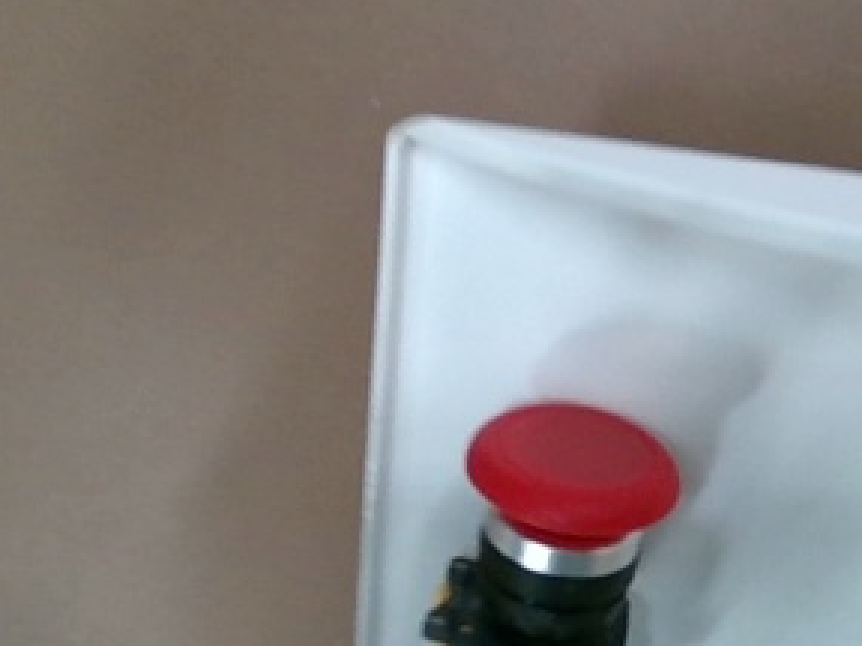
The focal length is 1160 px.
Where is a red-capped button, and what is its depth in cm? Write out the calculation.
Location: (573, 477)
Edges: (473, 439), (669, 512)
Span in the image = sqrt((669 - 473)**2 + (512 - 439)**2) = 209 px
Real span ~ 3.7 cm
Depth = focal length * real span / span in the image = 1160 * 3.7 / 209 = 20.5 cm
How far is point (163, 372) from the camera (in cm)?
39.3
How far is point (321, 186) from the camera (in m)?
0.368
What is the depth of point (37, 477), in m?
0.410
